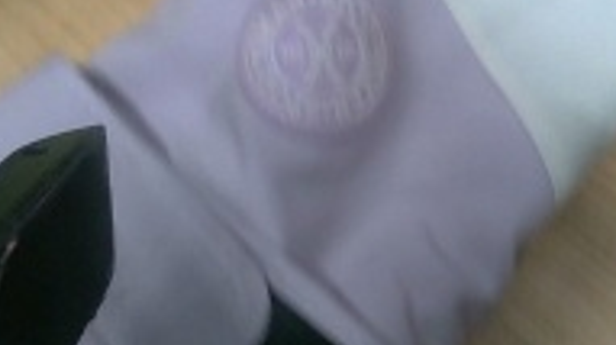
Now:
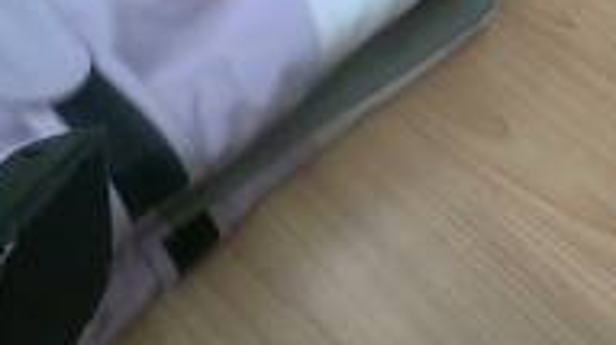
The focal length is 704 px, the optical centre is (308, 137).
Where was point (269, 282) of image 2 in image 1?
out of view
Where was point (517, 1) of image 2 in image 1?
out of view
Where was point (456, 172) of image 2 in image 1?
out of view
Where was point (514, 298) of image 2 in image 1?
out of view
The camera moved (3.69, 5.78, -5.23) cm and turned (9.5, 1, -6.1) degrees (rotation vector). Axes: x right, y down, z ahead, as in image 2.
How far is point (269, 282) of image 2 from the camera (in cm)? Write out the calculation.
Match in image 1: out of view, so can't triangulate
Depth by eye: about 20.7 cm
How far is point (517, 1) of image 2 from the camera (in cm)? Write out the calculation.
Match in image 1: out of view, so can't triangulate
Depth by eye: about 28.4 cm
